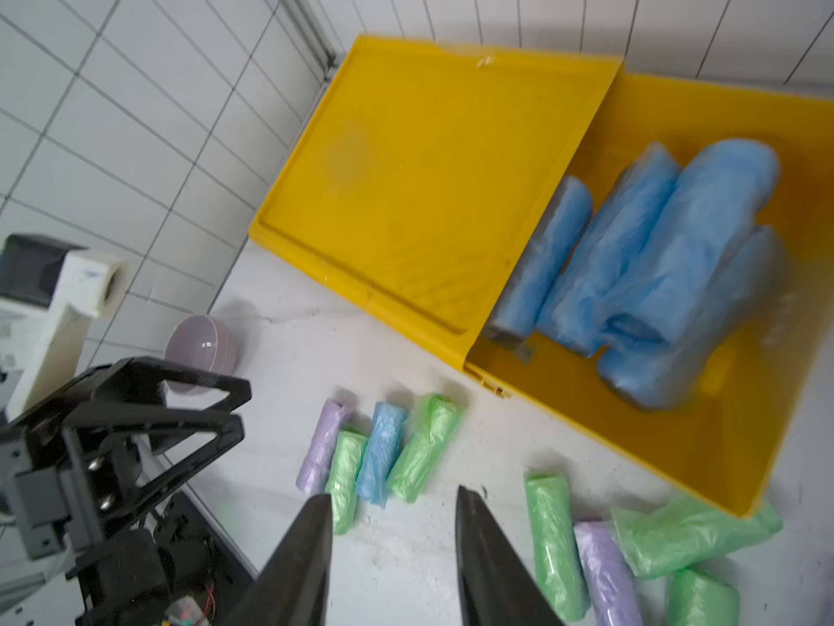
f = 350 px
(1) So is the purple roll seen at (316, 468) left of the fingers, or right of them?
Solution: Going by the photo, left.
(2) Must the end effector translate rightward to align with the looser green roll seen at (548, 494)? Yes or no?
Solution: Yes
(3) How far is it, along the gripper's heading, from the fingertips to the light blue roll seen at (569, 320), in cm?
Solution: I'd say 11.5cm.
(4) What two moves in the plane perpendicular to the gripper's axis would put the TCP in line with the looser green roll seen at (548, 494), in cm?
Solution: Go 14.1cm to the right and 19.4cm down.
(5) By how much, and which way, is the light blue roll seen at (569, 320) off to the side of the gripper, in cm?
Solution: Estimate: 9.9cm to the right.
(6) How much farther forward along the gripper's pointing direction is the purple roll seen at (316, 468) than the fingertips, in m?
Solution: 0.236m.
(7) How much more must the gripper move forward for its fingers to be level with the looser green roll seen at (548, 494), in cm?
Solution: Roughly 15.7cm ahead of the tips.
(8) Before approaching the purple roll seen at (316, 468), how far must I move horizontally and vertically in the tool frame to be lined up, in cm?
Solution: Move 9.4cm to the left and 25.6cm down.
